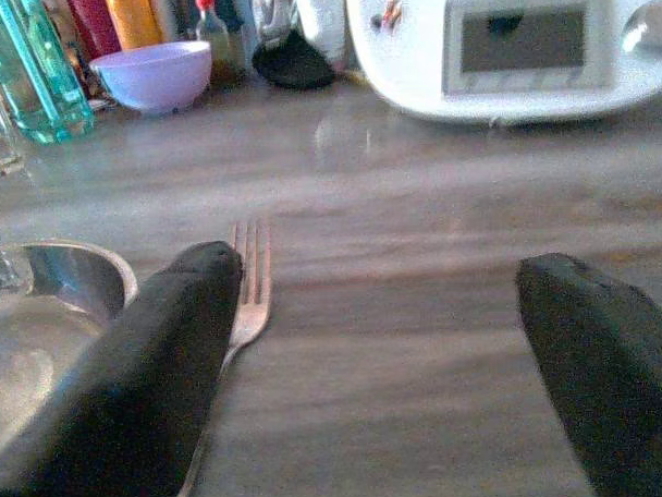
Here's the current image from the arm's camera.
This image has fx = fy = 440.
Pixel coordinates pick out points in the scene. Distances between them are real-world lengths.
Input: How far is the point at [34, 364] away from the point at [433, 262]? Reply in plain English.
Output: Straight-line distance, the point at [34, 364] to the point at [433, 262]: 18 cm.
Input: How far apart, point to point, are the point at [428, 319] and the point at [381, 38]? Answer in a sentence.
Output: The actual distance between the point at [428, 319] and the point at [381, 38] is close to 27 cm.
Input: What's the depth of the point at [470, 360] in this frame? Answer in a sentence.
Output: The point at [470, 360] sits 16 cm from the camera.
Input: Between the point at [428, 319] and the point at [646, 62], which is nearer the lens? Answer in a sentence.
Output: Of the point at [646, 62] and the point at [428, 319], the one in front from the camera's view is the point at [428, 319].
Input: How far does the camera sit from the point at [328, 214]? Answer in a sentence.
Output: The estimated depth of the point at [328, 214] from the camera is 27 cm.
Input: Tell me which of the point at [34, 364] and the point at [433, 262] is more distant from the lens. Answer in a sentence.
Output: Of the point at [34, 364] and the point at [433, 262], the more distant from the viewpoint is the point at [433, 262].
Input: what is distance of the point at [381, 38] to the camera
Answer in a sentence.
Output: Measured from the camera, the point at [381, 38] is 37 cm away.
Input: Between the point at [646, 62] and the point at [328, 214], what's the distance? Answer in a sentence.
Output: As the crow flies, the point at [646, 62] to the point at [328, 214] is 26 cm.
